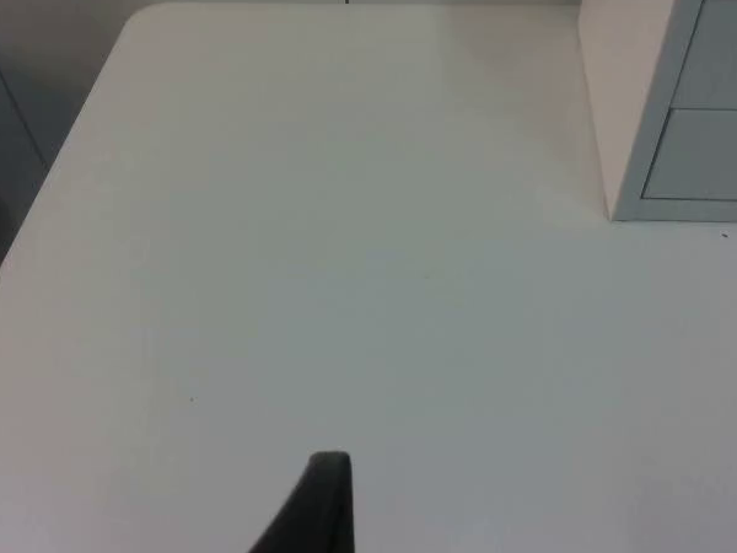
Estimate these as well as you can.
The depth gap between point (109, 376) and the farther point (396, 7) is 10.8 inches.
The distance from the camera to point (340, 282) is 20.3 inches.
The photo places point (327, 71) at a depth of 26.7 inches.
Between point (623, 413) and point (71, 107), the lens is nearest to point (623, 413).
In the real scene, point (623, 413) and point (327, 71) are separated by 15.8 inches, point to point.
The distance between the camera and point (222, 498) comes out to 16.3 inches.
